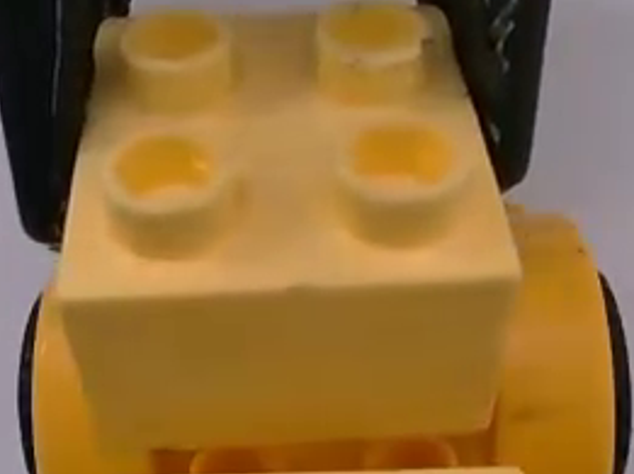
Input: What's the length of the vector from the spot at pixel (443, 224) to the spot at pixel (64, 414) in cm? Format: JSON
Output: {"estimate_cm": 4.3}
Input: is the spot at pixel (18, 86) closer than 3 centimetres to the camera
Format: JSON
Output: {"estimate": false}
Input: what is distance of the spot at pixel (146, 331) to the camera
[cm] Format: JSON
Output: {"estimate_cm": 7.2}
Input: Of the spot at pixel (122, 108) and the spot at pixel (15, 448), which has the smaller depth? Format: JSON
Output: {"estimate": "spot at pixel (122, 108)"}
